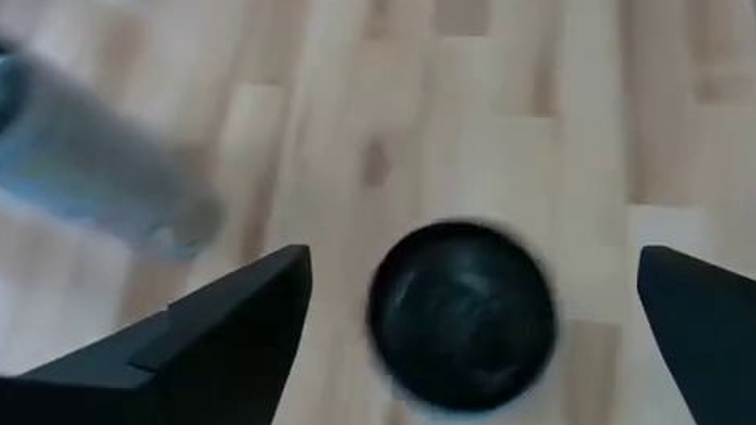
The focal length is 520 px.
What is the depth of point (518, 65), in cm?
35.4
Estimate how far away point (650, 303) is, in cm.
10.4
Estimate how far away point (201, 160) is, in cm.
35.2
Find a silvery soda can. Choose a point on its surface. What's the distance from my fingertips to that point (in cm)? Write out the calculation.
Where the fingertips would meet: at (483, 271), depth ~ 11.0 cm
Silvery soda can: at (18, 132), depth ~ 19.2 cm
Forward = object depth - fingertip depth = 19.2 - 11.0 = 8.2 cm
Right of the fingertips ~ -16.5 cm
Down from the fingertips ~ -3.7 cm
Straight-line distance = sqrt(forward**2 + right**2 + down**2) = sqrt(8.2**2 + (-16.5)**2 + (-3.7)**2) = 18.8 cm
